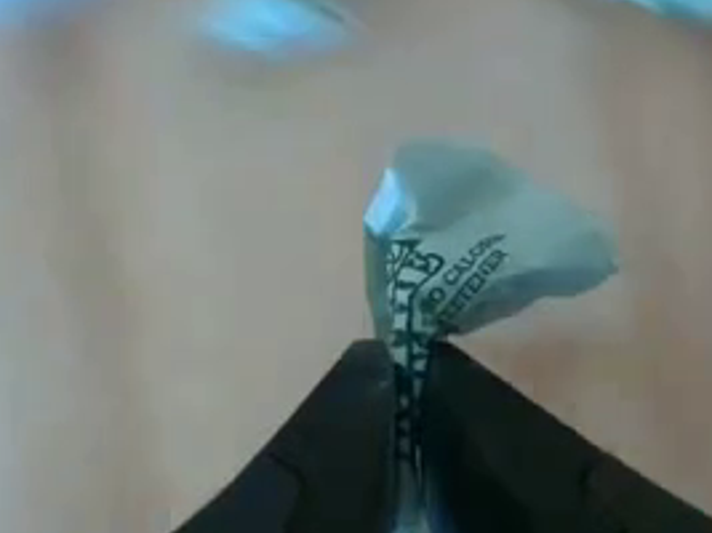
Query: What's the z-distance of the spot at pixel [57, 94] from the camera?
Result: 18.2 centimetres
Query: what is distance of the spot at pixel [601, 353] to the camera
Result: 14.9 centimetres
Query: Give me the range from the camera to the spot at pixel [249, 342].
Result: 16.6 centimetres
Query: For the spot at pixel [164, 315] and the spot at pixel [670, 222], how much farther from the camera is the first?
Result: 2.3 centimetres
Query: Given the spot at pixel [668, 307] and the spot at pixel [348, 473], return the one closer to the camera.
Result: The spot at pixel [348, 473]
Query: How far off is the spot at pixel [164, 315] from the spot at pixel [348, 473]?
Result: 10.7 centimetres
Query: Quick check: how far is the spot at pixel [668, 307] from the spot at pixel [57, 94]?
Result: 12.9 centimetres
